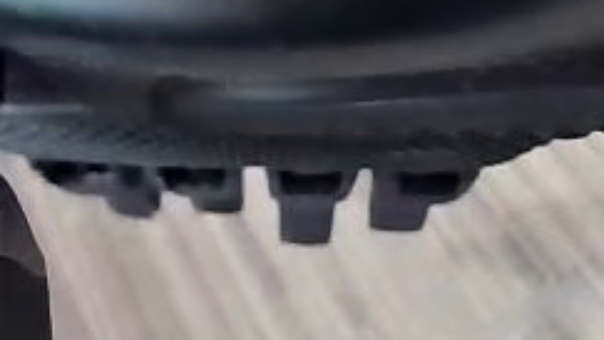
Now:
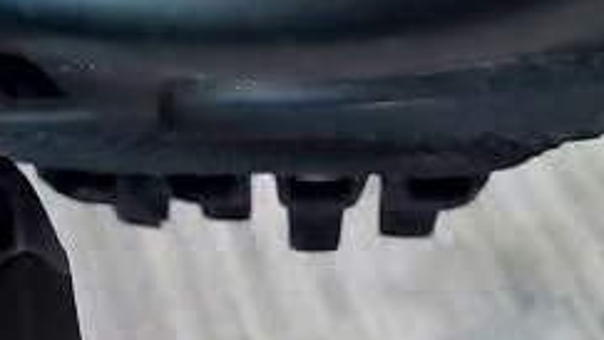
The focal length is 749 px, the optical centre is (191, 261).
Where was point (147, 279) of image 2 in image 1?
[175, 322]
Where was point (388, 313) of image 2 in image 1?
[403, 314]
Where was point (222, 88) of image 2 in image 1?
on the gripper
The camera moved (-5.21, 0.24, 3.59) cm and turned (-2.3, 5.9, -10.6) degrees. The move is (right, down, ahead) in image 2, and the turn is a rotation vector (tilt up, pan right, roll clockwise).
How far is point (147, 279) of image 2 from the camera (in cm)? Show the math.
Match in image 1: (175, 322)
Lens distortion: small
Without the rotation = (175, 322) rotated by (2.3, -5.9, 10.6) degrees = (90, 281)
Parallax in x = 90 - 147 = -57 px
Pixels from centre = 90 - 191 = -101 px
Depth = (focal length * move right - pixels from centre * move ahead) / parallax = (749 * (-5.21) - (-101) * 3.59) / (-57) = (-3902.29 - (-362.59)) / (-57) = -3539.7 / (-57) = 62.1 cm
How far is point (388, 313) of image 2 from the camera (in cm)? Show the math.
Match in image 1: (403, 314)
Lens distortion: small
Without the rotation = (403, 314) rotated by (2.3, -5.9, 10.6) degrees = (312, 313)
Parallax in x = 312 - 388 = -76 px
Pixels from centre = 312 - 191 = 121 px
Depth = (focal length * move right - pixels from centre * move ahead) / parallax = (749 * (-5.21) - 121 * 3.59) / (-76) = (-3902.29 - 434.39) / (-76) = -4336.68 / (-76) = 57.1 cm
